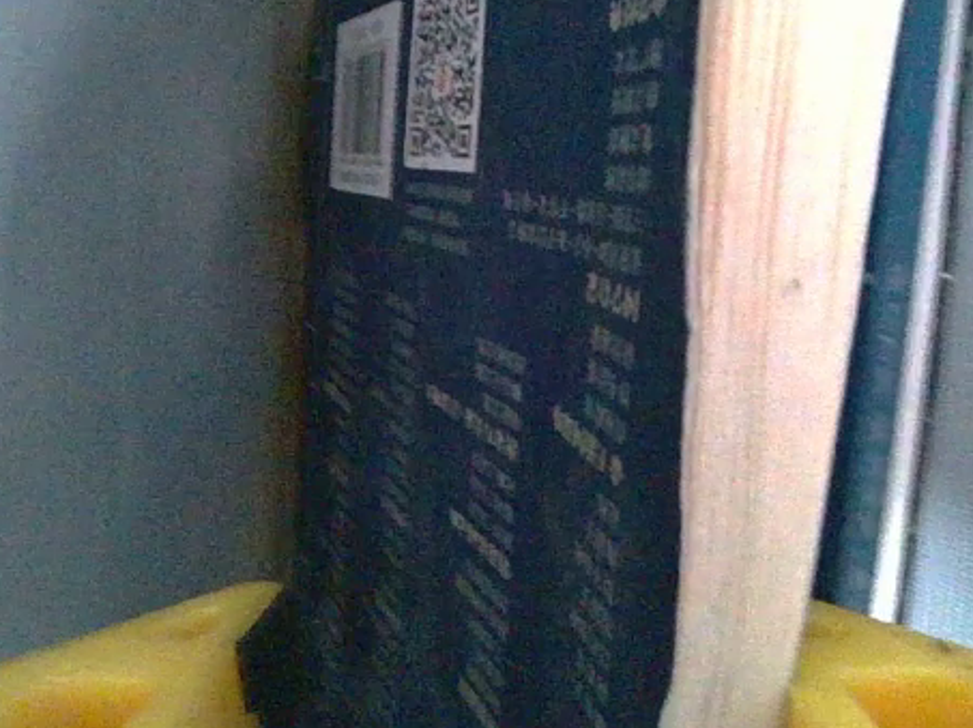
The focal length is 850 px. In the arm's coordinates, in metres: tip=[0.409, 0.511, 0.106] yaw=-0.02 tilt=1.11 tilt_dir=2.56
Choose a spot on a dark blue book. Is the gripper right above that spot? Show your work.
Dark blue book: pixel (492, 318)
Spot straight below the gripper: (508, 622)
Error right in the picture ≈ -0.004 m
Error up in the picture ≈ 0.034 m
Picture right, in the arm's axes = (cos(yaw), sin(yaw)) = (cos(-0.02), sin(-0.02)) = (1.000, -0.020)
Picture up, in the arm's axes = (-sin(yaw), cos(yaw)) = (0.020, 1.000)
Move = error right × picture right + error up × picture up = -0.004 × (1.000, -0.020) + 0.034 × (0.020, 1.000) = (-0.003, 0.034) m
Goal = tip + move = (0.409, 0.511) + (-0.003, 0.034) = (0.406, 0.545) m
Distance to move = √((-0.003)² + 0.034²) = 0.034 m
Lined up (within 0.02 m)? 0.034 ≥ 0.02, so no
